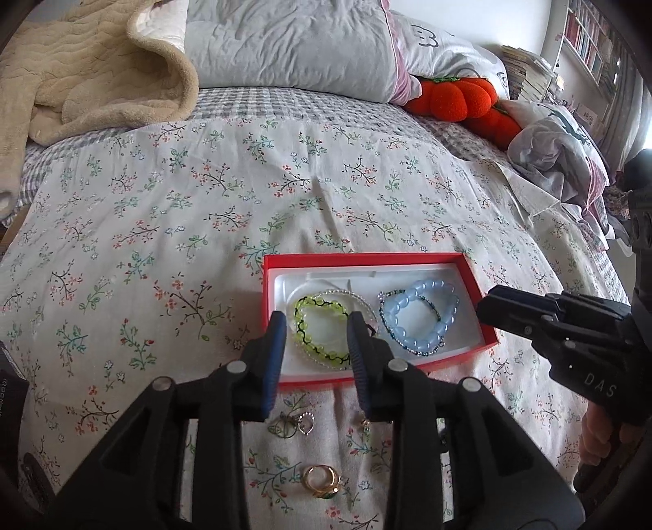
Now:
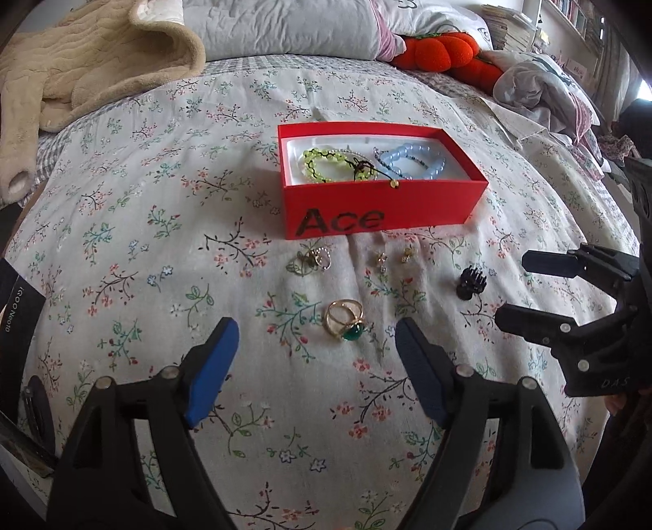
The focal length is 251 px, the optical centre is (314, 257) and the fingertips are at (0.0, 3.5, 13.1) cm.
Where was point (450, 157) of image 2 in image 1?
[464, 292]
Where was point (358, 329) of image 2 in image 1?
[333, 494]
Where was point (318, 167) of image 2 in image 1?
[310, 320]
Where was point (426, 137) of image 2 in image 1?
[442, 263]
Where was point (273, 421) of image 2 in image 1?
out of view
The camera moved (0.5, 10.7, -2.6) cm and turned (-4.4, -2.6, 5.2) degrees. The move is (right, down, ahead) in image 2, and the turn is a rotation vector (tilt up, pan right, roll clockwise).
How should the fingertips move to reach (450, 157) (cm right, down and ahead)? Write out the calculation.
Match in image 1: (464, 292)
Lens distortion: too large to triangulate
Depth ≈ 21.3 cm
Right of the camera ≈ 13.8 cm
Down from the camera ≈ -10.1 cm
Offset = (right, down, depth) - fingertips = (13.8, -10.1, 21.3) - (0.0, 3.5, 13.1) = (13.8, -13.6, 8.2) cm
Would the fingertips close on that exact spot? no
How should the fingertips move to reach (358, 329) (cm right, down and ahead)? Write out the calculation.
Match in image 1: (333, 494)
Lens distortion: too large to triangulate
Depth ≈ 15.3 cm
Right of the camera ≈ 2.8 cm
Down from the camera ≈ 4.6 cm
Offset = (right, down, depth) - fingertips = (2.8, 4.6, 15.3) - (0.0, 3.5, 13.1) = (2.8, 1.1, 2.2) cm
Would the fingertips close on that exact spot? no
